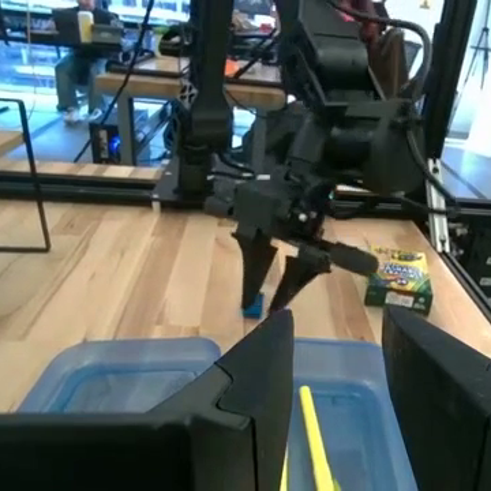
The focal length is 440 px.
Input: From the fingertips, how far forward (along the gripper axis) is the small blue eraser at (x=259, y=298)?
Output: 337 mm
Input: What lateral correction lines the TCP up with the small blue eraser at (x=259, y=298)?
Output: Left by 51 mm
Input: Given the wrist camera frame, should the end effector be moved up or down to point directly at the yellow marker at (x=314, y=435)?
Output: Down
Input: 300 mm forward along the gripper axis — would that still leave it short of the yellow marker at (x=314, y=435)?
Output: No
